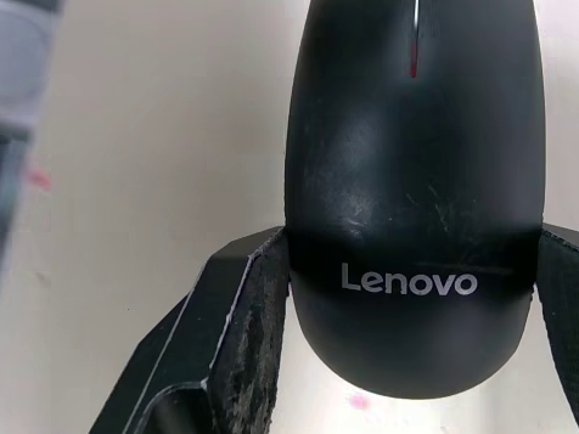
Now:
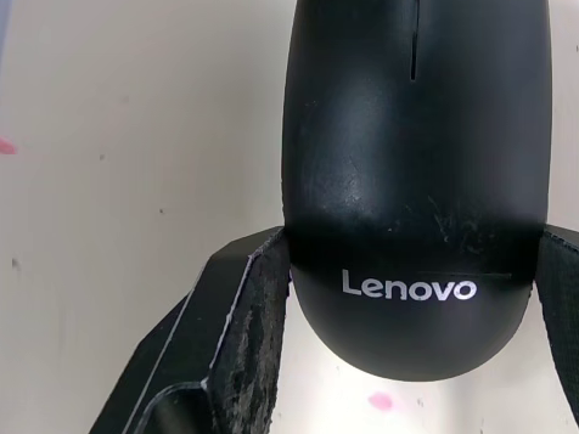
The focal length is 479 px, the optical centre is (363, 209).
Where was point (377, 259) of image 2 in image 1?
moved
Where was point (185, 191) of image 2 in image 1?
[201, 218]
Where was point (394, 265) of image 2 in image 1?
moved
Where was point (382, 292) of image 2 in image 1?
moved
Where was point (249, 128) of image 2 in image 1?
[258, 165]
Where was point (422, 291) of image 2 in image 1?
moved
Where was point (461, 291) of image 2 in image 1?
moved
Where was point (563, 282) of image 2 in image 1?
on the gripper
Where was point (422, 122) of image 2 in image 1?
moved
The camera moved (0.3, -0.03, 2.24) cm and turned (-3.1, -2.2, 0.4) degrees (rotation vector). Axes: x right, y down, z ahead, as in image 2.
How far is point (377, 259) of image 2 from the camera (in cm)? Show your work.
In image 1: it moved, so can't triangulate
Estimated depth ≈ 9.0 cm
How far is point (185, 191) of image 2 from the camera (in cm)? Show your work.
In image 1: (201, 218)
Lens distortion: small
With the camera's turn undone = (201, 218) rotated by (3.1, 2.2, -0.4) degrees = (221, 193)
Shift in x = 221 - 185 = 36 px
Pixels from centre = 221 - 363 = -142 px
Depth = (focal length * move right - pixels from centre * move ahead) / shift = (479 * 0.3 - (-142) * 2.24) / 36 = (143.7 - (-318.08)) / 36 = 461.78 / 36 = 12.8 cm
